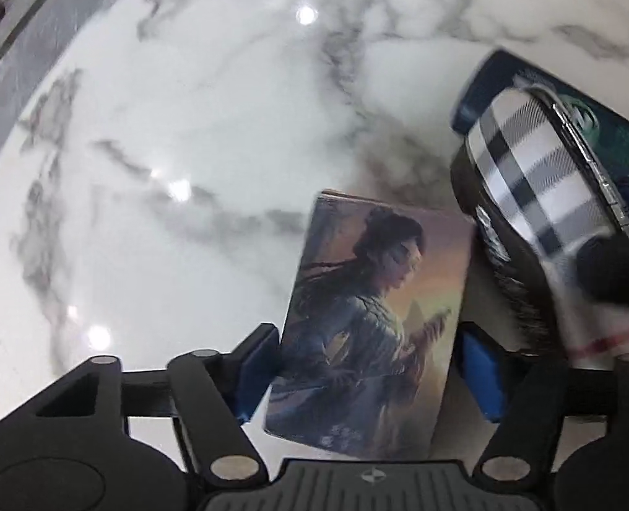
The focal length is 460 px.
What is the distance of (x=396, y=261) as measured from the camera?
0.124 metres

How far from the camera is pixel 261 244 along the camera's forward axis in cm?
16.5

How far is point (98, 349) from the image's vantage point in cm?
17.2

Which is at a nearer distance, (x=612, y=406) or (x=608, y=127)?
(x=612, y=406)

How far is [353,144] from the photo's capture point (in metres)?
0.166

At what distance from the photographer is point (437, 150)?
6.23 inches

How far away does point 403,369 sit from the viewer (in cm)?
11.8

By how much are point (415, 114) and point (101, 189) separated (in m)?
0.138

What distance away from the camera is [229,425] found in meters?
0.076

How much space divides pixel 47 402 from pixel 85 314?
0.365ft

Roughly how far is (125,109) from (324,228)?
0.130 meters

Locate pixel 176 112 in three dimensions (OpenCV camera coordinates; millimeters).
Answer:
(-61, -61, 189)

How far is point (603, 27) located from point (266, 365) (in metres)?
0.190

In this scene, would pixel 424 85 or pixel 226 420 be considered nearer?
pixel 226 420

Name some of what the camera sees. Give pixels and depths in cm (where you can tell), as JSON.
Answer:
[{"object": "dark blue-green can", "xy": [612, 126], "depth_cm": 11.7}, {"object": "marble table", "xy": [247, 89], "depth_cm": 18.3}, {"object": "plaid black-and-white case", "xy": [532, 176]}]

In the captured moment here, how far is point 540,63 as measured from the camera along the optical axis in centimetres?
15.7

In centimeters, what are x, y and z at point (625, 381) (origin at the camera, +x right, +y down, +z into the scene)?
(6.1, 2.7, 7.5)

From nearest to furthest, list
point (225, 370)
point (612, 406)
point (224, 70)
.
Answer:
point (612, 406)
point (225, 370)
point (224, 70)
